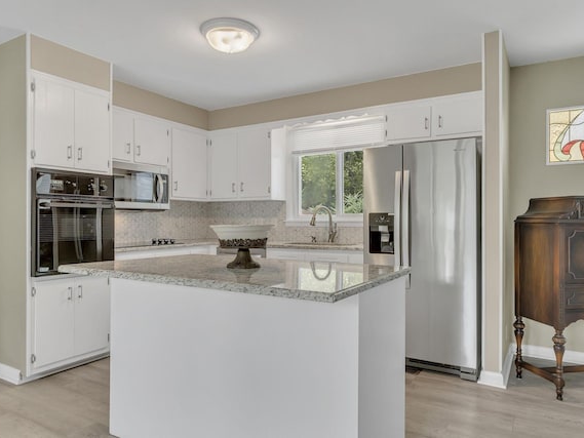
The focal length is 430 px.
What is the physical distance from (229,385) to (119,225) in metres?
3.00

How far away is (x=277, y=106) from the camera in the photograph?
482 cm

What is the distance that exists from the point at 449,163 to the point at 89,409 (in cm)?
303

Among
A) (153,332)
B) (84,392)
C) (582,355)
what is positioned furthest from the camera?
(582,355)

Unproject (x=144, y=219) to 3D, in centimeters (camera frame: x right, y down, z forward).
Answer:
(-163, 0, 478)

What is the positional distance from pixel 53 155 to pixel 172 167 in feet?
5.14

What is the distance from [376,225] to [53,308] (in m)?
2.63

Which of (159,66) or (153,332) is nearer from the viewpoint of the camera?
(153,332)

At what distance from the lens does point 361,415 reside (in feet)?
5.53

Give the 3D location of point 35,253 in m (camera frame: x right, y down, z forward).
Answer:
(-1.88, 0.26, 3.17)

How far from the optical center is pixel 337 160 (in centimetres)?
477

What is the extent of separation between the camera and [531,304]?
10.4 feet

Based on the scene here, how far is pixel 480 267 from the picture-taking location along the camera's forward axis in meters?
3.24

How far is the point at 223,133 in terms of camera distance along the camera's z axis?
520 centimetres

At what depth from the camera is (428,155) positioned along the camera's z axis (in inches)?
133

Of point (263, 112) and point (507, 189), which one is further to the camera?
point (263, 112)

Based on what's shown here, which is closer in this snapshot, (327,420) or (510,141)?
(327,420)

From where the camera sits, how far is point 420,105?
153 inches

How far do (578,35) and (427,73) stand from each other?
3.79 ft

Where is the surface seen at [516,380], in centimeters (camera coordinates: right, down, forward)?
(169, 121, 322)

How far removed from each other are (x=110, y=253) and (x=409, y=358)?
2.64 m

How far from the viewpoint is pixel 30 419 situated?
2629 mm

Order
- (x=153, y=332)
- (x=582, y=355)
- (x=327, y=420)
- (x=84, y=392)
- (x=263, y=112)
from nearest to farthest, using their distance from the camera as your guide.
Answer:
(x=327, y=420) → (x=153, y=332) → (x=84, y=392) → (x=582, y=355) → (x=263, y=112)
